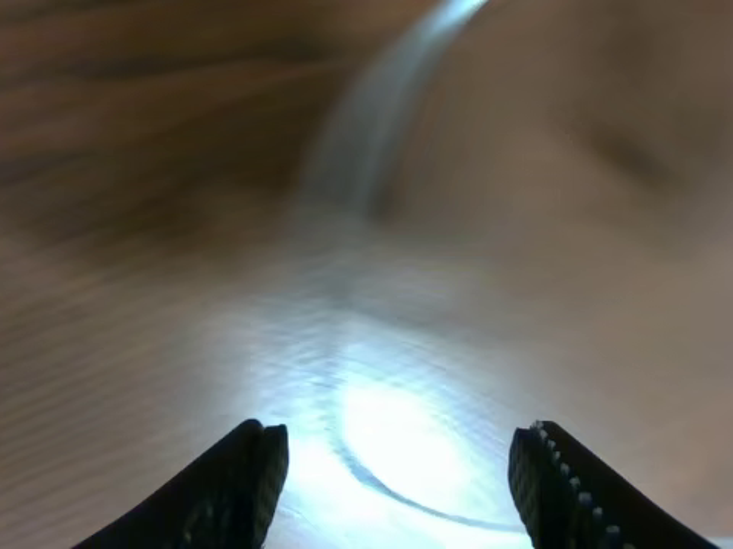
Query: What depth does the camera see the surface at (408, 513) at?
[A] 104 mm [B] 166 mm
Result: [B]
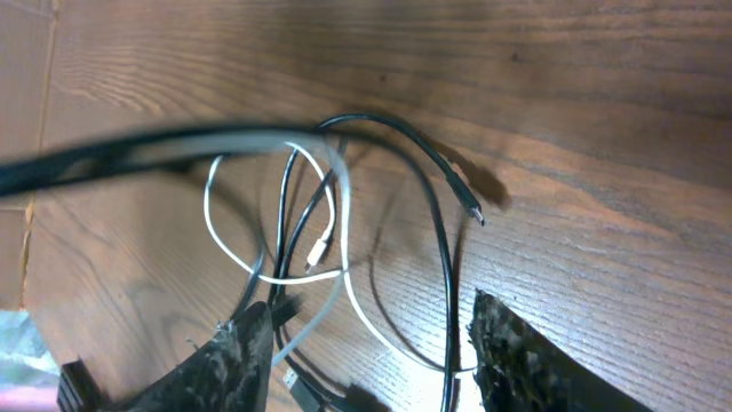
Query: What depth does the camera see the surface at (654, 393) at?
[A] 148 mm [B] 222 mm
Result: [A]
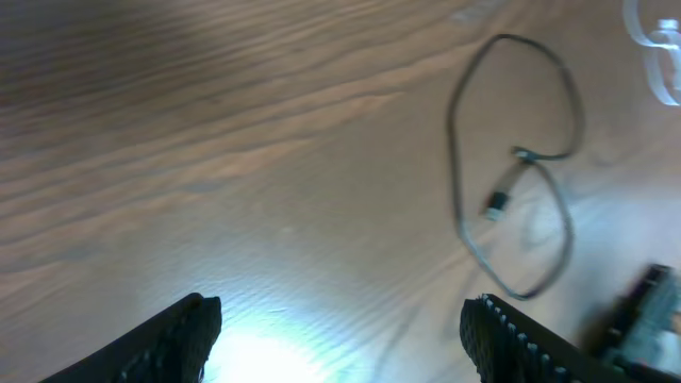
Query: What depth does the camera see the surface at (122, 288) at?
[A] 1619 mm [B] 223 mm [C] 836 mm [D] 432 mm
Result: [B]
